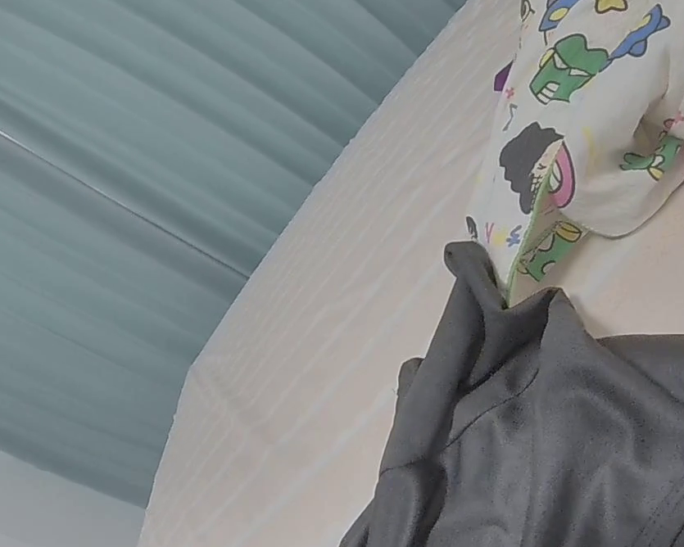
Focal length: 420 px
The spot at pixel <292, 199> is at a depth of 1.57 m.
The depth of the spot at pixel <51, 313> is 1.64 m.
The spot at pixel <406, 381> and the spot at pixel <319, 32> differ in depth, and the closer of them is the spot at pixel <406, 381>.
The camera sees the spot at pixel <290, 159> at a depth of 1.51 m.
